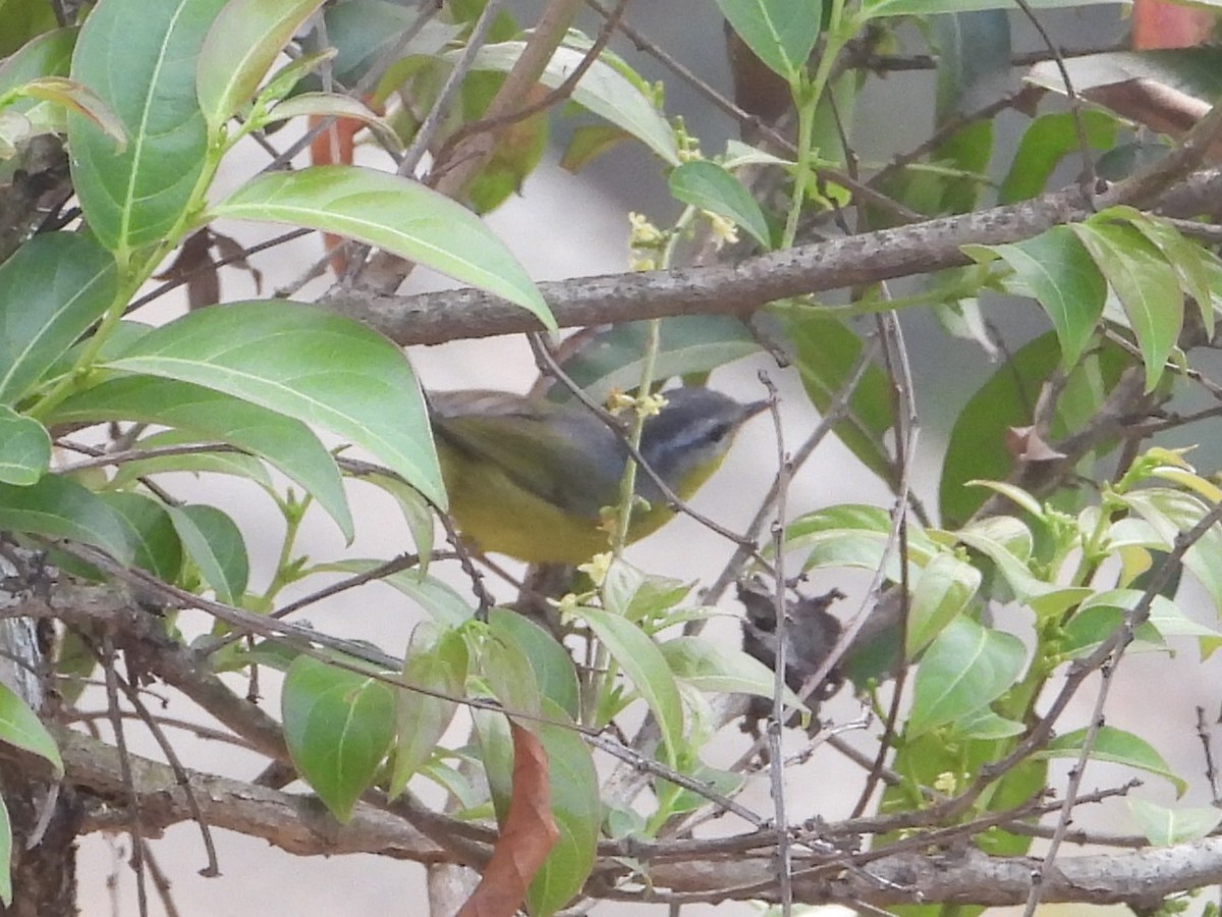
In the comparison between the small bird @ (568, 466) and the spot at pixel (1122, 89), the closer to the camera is the spot at pixel (1122, 89).
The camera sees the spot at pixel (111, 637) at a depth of 12.2 inches.
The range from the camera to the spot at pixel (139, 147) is 10.8 inches.
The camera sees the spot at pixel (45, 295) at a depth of 11.1 inches.
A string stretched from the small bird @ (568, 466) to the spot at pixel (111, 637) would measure 7.5 inches.
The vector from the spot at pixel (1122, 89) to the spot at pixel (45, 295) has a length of 7.8 inches.
